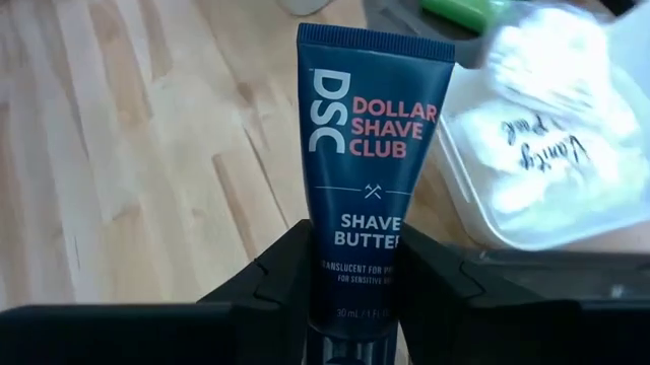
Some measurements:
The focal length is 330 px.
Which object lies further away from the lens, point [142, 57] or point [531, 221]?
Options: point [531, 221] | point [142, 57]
point [142, 57]
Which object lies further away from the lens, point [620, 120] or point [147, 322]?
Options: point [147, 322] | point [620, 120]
point [620, 120]
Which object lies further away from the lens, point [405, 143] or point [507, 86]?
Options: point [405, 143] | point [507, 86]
point [507, 86]
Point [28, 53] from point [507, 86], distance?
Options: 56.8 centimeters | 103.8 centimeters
56.8 centimeters
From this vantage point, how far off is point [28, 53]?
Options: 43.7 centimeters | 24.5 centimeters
43.7 centimeters
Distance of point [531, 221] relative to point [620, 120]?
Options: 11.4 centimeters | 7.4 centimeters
11.4 centimeters
